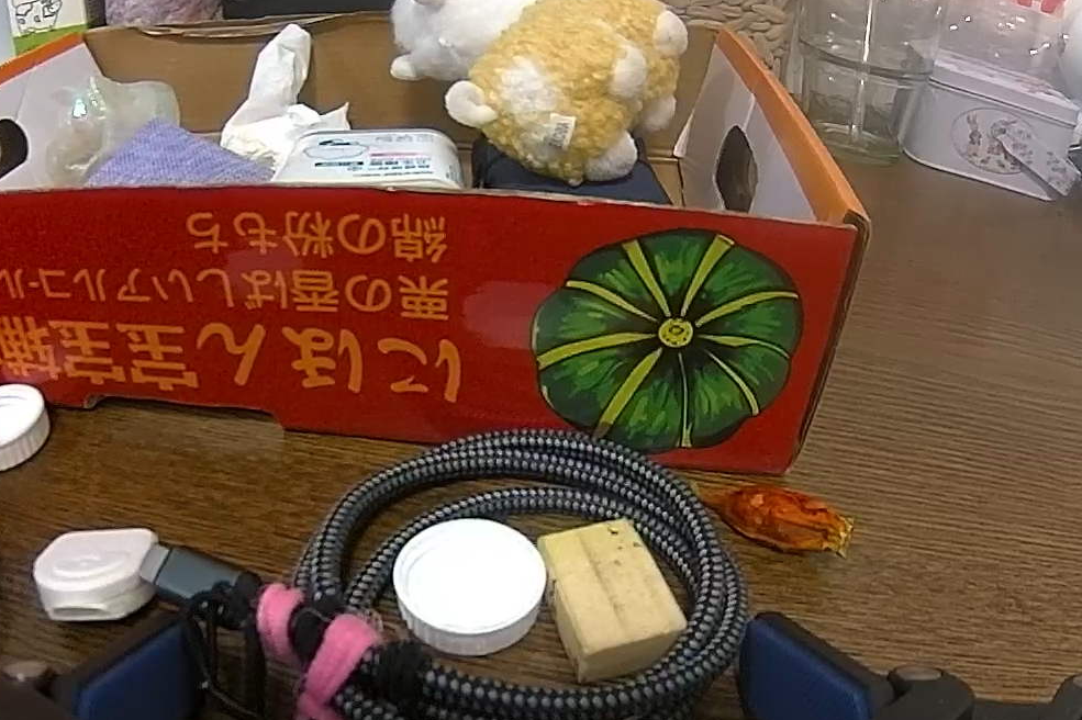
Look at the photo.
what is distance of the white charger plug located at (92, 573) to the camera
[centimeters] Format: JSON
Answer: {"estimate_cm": 15}
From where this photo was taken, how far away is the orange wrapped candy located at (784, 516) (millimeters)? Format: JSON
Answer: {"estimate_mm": 171}
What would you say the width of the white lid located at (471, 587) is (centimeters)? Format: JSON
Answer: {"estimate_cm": 3}
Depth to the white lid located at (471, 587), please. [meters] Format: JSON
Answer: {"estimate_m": 0.16}
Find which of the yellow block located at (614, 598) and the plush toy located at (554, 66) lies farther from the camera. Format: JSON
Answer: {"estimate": "plush toy"}
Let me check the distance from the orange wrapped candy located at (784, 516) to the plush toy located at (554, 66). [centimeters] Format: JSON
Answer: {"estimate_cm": 16}
